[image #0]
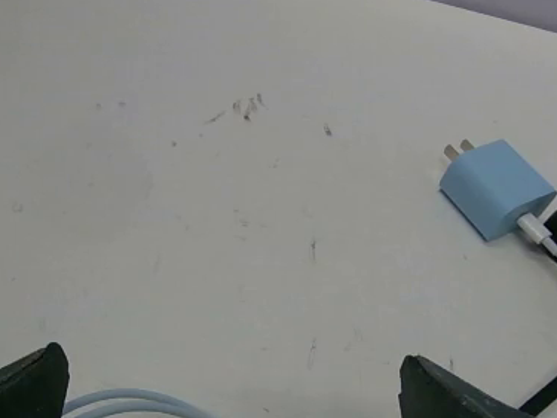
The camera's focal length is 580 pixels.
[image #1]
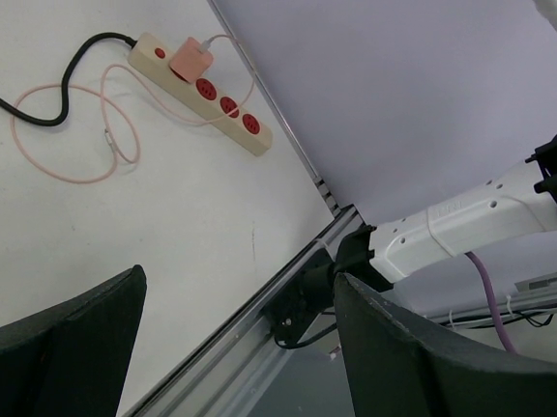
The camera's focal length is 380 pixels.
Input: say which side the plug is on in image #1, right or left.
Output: left
